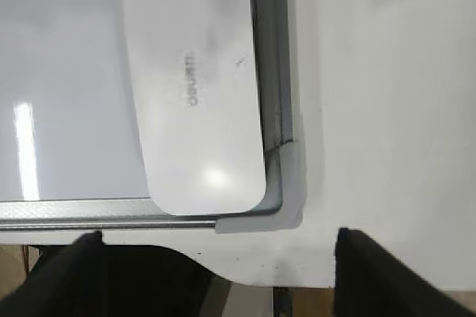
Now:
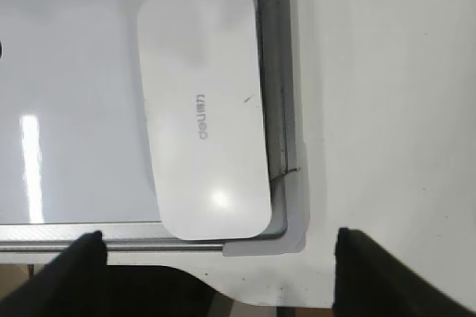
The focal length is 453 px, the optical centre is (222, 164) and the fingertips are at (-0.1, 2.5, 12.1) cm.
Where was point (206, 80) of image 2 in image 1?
[196, 36]
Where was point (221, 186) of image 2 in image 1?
[214, 160]
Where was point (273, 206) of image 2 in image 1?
[268, 179]
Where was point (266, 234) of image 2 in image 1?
[260, 209]
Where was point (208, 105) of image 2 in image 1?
[198, 68]
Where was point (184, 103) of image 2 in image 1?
[173, 65]
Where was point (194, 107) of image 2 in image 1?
[182, 70]
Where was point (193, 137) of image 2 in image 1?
[182, 104]
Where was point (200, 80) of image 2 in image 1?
[191, 36]
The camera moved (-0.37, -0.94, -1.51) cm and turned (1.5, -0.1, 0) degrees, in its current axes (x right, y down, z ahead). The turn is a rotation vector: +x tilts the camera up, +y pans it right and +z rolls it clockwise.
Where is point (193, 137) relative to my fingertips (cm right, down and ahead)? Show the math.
Same point in image 1: (182, 104)
Lens distortion: small
Without the rotation = (182, 104) rotated by (-1.5, 0.1, 0) degrees = (183, 116)
Disparity in y = 116 - 137 = -21 px
Pixels from centre = 116 - 164 = -48 px
Depth = (focal length × move down - pixels from centre × move ahead) / disparity = (453 × (-0.94) - (-48) × (-1.51)) / (-21) = (-425.82 - 72.48) / (-21) = -498.3 / (-21) = 23.7 cm
Right of the camera = (x - centre x) × depth / focal length = (193 - 222) × 23.7 / 453 = -1.5 cm
Down from the camera = (y - centre y) × depth / focal length = (137 - 164) × 23.7 / 453 = -1.4 cm
Offset = (right, down, depth) - fingertips = (-1.5, -1.4, 23.7) - (-0.1, 2.5, 12.1) = (-1.4, -3.9, 11.6) cm
Between the fingers? no
